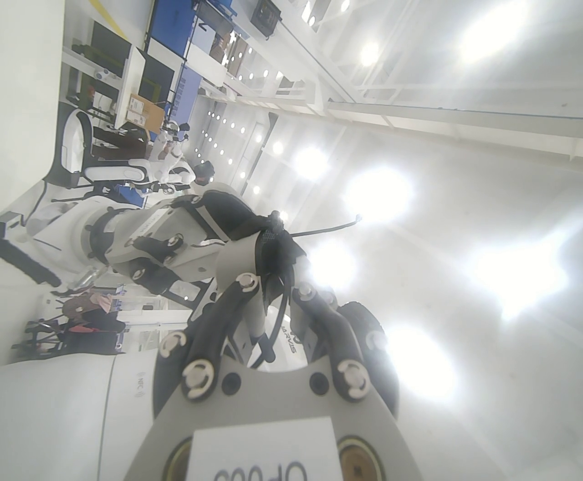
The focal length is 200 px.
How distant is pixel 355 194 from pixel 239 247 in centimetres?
383.4

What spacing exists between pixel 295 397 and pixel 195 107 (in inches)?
325.34

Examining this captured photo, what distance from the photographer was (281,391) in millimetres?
60

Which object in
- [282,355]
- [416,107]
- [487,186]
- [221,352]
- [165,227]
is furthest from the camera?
[416,107]

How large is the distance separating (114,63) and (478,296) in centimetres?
464.3

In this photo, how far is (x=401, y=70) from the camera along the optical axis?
10.453 ft

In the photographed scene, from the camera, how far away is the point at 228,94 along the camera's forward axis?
6500mm

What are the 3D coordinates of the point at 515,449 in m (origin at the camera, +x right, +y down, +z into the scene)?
(2.076, 1.862, 1.792)

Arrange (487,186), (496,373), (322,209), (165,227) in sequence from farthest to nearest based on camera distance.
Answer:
(322,209), (487,186), (496,373), (165,227)

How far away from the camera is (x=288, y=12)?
3848 millimetres

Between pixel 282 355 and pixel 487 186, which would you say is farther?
pixel 487 186

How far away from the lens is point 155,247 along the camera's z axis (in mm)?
147

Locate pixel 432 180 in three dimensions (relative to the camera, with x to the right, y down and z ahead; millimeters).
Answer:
(2026, -784, 2709)

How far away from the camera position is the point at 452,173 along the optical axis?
8.357ft

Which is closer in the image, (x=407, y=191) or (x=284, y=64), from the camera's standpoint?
(x=407, y=191)

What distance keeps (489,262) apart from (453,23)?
306.7 centimetres

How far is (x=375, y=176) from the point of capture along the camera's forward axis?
3370 mm

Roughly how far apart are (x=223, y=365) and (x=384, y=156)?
393.1 cm

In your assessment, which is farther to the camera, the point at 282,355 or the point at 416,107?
the point at 416,107

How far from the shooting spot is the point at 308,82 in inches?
171.80

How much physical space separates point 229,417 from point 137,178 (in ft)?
8.619

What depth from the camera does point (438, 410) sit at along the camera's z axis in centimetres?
224.0

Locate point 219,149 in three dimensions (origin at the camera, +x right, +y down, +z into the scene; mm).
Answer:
(-2124, -3130, 7114)
